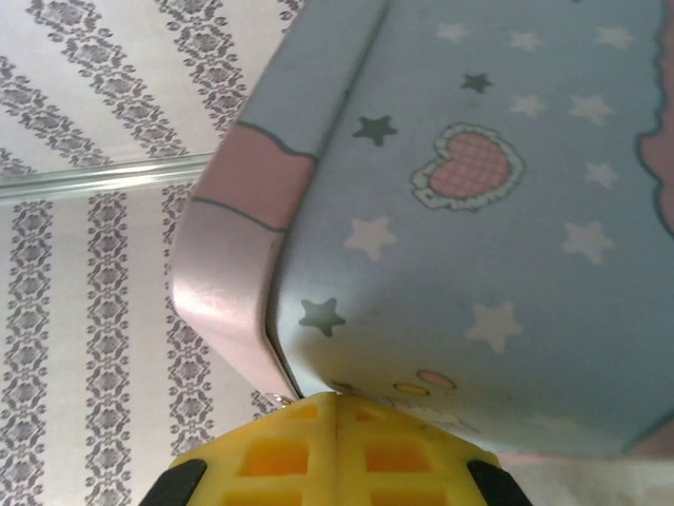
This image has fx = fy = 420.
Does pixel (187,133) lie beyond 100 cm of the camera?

No

